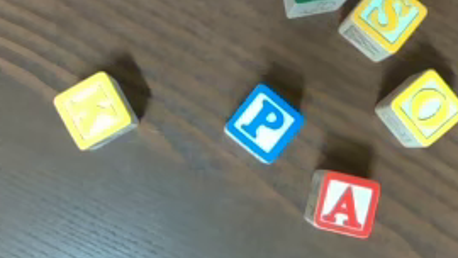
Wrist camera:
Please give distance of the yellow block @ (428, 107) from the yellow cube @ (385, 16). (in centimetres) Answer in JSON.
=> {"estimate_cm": 5.1}
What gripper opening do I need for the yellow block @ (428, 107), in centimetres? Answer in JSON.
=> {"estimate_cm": 3.0}
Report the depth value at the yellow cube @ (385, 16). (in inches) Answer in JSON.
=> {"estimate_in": 11.0}
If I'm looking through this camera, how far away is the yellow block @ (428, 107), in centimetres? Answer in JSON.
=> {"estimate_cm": 27.9}
